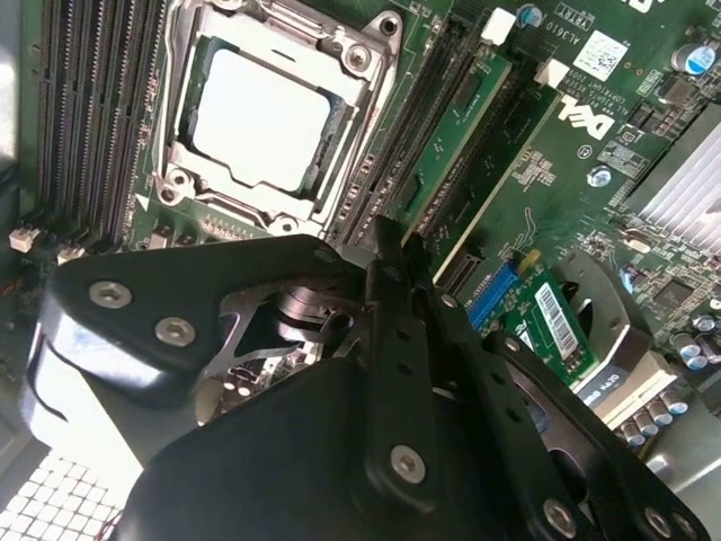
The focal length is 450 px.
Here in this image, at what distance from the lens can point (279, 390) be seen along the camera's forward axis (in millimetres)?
77

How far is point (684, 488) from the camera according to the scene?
20.8cm

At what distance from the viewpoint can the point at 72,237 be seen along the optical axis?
7.65 inches

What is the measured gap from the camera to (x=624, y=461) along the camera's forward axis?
94mm

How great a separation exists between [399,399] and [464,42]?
0.390 feet

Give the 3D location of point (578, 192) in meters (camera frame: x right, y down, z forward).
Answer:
(0.084, -0.029, 0.170)

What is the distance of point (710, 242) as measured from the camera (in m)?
0.161

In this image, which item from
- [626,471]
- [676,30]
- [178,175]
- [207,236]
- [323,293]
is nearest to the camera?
[626,471]

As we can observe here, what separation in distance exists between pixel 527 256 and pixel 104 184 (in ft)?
0.587

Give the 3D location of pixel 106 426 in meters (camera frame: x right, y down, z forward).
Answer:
(-0.039, 0.025, 0.069)

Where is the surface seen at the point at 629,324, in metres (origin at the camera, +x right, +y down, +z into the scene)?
(0.074, 0.015, 0.120)

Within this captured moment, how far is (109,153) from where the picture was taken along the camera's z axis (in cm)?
18.1

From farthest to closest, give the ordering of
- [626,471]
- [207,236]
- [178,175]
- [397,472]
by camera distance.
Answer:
[207,236], [178,175], [626,471], [397,472]

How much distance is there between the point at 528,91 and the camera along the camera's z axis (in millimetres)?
142

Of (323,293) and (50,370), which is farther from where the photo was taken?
(323,293)

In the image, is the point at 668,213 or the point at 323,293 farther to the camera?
the point at 668,213

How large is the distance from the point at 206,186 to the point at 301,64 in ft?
0.204

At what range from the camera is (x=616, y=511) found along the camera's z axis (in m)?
0.084

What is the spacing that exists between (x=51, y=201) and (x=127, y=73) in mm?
72

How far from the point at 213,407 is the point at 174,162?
12.8cm

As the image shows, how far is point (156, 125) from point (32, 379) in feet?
0.399

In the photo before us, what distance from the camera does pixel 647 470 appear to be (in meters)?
0.094

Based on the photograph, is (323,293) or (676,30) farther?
(676,30)
